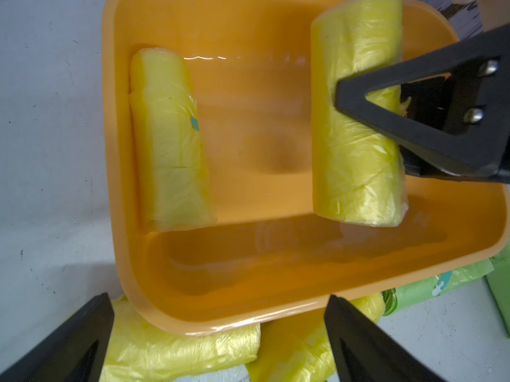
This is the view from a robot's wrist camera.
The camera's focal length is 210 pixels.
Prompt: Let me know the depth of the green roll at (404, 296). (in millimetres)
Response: Around 189 millimetres.

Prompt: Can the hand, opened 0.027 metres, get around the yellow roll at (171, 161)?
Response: No.

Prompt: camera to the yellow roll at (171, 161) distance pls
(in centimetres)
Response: Around 15.7 centimetres.

